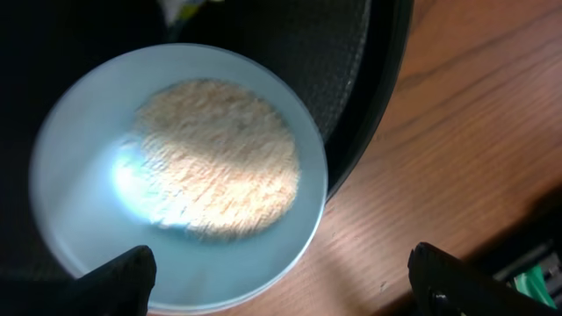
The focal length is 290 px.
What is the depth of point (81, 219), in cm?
12.6
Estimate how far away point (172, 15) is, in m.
0.147
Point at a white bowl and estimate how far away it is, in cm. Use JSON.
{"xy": [176, 175], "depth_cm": 15.5}
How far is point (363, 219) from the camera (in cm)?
19.7
